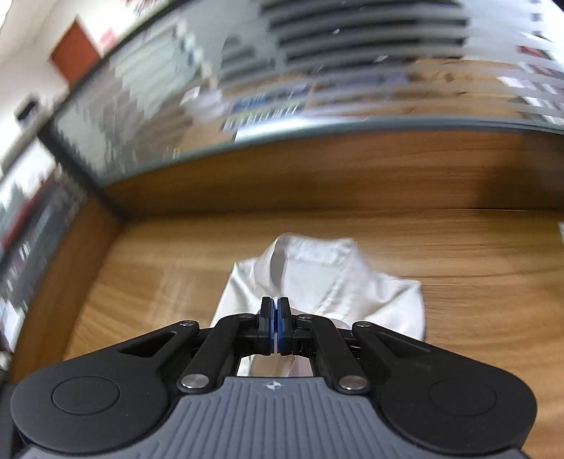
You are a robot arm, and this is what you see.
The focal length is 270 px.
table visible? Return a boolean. True
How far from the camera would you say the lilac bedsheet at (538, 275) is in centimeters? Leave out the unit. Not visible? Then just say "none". none
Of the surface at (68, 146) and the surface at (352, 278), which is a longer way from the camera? surface at (68, 146)
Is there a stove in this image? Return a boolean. False
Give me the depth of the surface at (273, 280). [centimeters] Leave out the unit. 35.2
